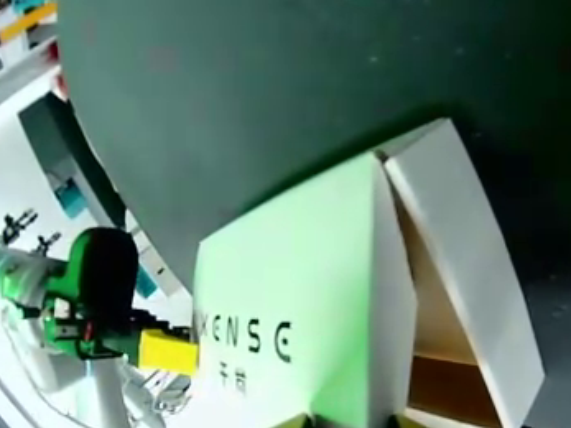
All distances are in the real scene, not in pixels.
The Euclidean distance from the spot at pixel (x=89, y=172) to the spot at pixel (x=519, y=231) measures 1.358 meters.
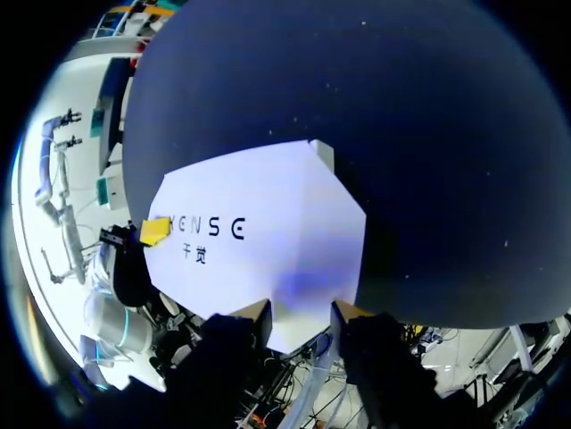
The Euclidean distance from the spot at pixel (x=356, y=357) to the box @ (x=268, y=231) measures 0.092 meters.
